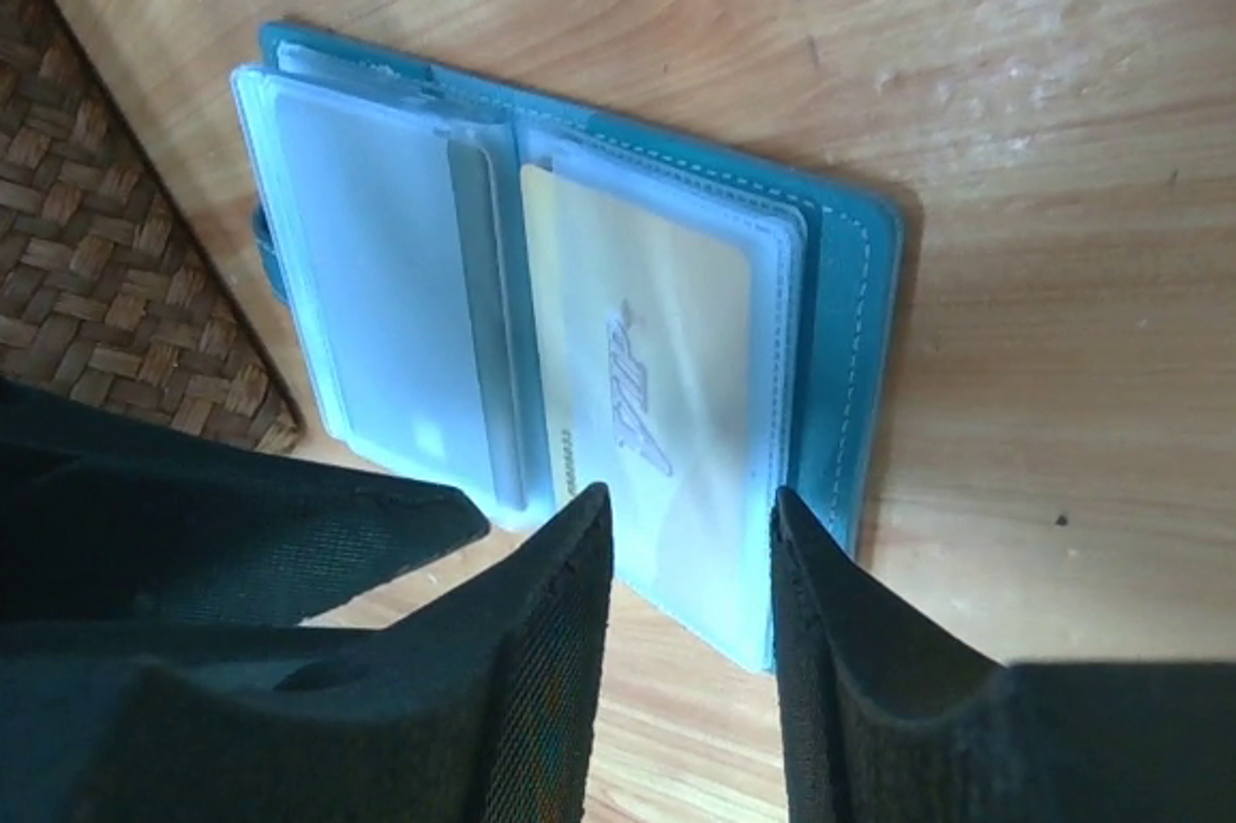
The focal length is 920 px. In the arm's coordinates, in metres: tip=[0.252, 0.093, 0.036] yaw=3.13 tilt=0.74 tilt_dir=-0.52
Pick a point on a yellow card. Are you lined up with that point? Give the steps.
Yellow card: pixel (643, 286)
Where the gripper would land if lowered vertically: (735, 469)
Error right in the image ≈ -0.019 m
Error up in the image ≈ 0.029 m
Image right, in the arm's axes = (cos(yaw), sin(yaw)) = (cos(3.13), sin(3.13)) = (-1.000, 0.012)
Image up, in the arm's axes = (-sin(yaw), cos(yaw)) = (-0.012, -1.000)
Move = error right · image right + error up · image up = -0.019 · (-1.000, 0.012) + 0.029 · (-0.012, -1.000) = (0.019, -0.029) m
Goal = tip + move = (0.252, 0.093) + (0.019, -0.029) = (0.271, 0.064) m
Length of the move = √(0.019² + (-0.029)²) = 0.035 m
Lined up (within 0.02 m)? 0.035 ≥ 0.02, so no
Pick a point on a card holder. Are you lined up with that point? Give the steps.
Card holder: pixel (585, 292)
Where the gripper would land if lowered vertically: (735, 469)
Error right in the image ≈ -0.034 m
Error up in the image ≈ 0.023 m
Image right, in the arm's axes = (cos(yaw), sin(yaw)) = (cos(3.13), sin(3.13)) = (-1.000, 0.012)
Image up, in the arm's axes = (-sin(yaw), cos(yaw)) = (-0.012, -1.000)
Move = error right · image right + error up · image up = -0.034 · (-1.000, 0.012) + 0.023 · (-0.012, -1.000) = (0.034, -0.023) m
Goal = tip + move = (0.252, 0.093) + (0.034, -0.023) = (0.286, 0.070) m
Length of the move = √(0.034² + (-0.023)²) = 0.041 m
Lined up (within 0.02 m)? 0.041 ≥ 0.02, so no
